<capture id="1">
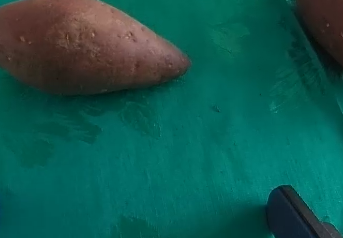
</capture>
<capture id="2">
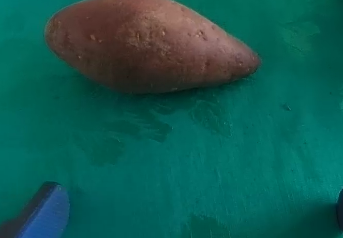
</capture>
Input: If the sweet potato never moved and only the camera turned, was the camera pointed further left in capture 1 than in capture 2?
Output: no
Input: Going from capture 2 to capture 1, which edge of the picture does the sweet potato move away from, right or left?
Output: right
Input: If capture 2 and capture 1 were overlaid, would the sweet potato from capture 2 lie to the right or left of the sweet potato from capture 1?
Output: right
